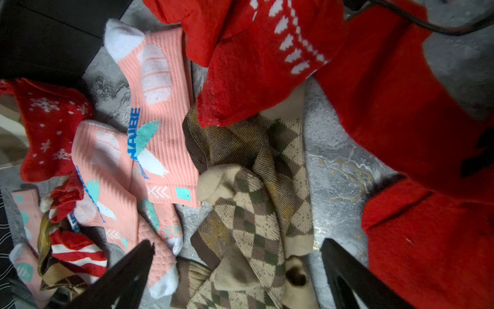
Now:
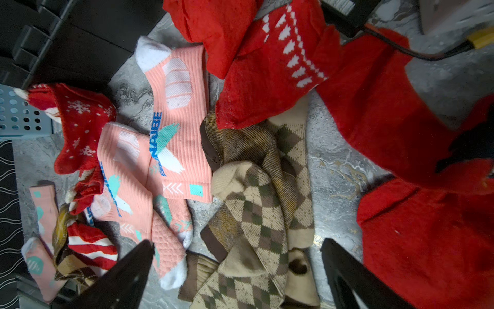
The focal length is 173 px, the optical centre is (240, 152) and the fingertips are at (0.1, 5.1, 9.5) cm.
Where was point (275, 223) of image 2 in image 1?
[269, 232]
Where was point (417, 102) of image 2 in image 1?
[435, 88]
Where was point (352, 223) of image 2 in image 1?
[356, 227]
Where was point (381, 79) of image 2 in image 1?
[393, 60]
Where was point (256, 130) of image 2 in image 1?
[245, 127]
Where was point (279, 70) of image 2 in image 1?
[270, 54]
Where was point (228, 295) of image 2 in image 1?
[222, 305]
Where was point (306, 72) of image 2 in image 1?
[302, 55]
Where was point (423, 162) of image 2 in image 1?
[444, 161]
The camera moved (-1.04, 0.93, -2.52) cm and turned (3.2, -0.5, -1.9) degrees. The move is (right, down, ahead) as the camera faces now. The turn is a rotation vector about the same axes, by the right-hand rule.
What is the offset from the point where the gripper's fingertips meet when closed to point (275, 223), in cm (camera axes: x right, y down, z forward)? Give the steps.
Same point in image 1: (269, 232)
Lens distortion: small
With the camera's turn undone = (269, 232) rotated by (-3.2, 0.5, 1.9) degrees = (268, 245)
Disparity in y = 245 − 223 = 22 px
Pixels from centre = 245 − 152 = 93 px
Depth = (focal length × move down − pixels from centre × move ahead) / disparity = (173 × 0.93 − 93 × (-2.52)) / 22 = (160.89 − (-234.36)) / 22 = 395.25 / 22 = 18.0 cm
Right of the camera ≈ 3.7 cm
Down from the camera ≈ 6.9 cm
From the fingertips = (right, down, depth) − fingertips = (3.7, 6.9, 18.0) − (0.1, 5.1, 9.5) = (3.6, 1.8, 8.5) cm
If I closed now, would that point be between the fingertips? no
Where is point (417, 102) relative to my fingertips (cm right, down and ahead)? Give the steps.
Same point in image 1: (435, 88)
Lens distortion: small
With the camera's turn undone = (435, 88) rotated by (-3.2, 0.5, 1.9) degrees = (437, 105)
Disparity in x = 437 − 417 = 20 px
Pixels from centre = 437 − 240 = 197 px
Depth = (focal length × move right − pixels from centre × move ahead) / disparity = (173 × (-1.04) − 197 × (-2.52)) / 20 = (-179.92 − (-496.44)) / 20 = 316.52 / 20 = 15.8 cm
Right of the camera ≈ 16.2 cm
Down from the camera ≈ -4.2 cm
From the fingertips = (right, down, depth) − fingertips = (16.2, -4.2, 15.8) − (0.1, 5.1, 9.5) = (16.1, -9.3, 6.3) cm
If I closed now, would that point be between the fingertips? no
